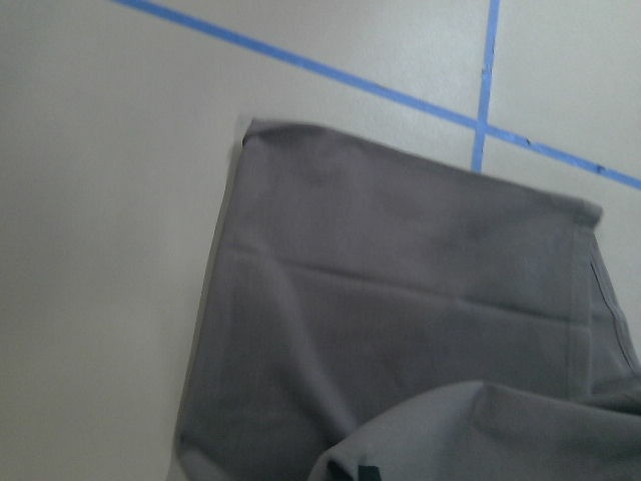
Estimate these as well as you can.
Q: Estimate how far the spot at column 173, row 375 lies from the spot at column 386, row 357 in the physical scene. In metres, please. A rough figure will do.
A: 0.15
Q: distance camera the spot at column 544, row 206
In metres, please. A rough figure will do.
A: 0.41
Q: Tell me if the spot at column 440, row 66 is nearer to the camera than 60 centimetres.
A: Yep
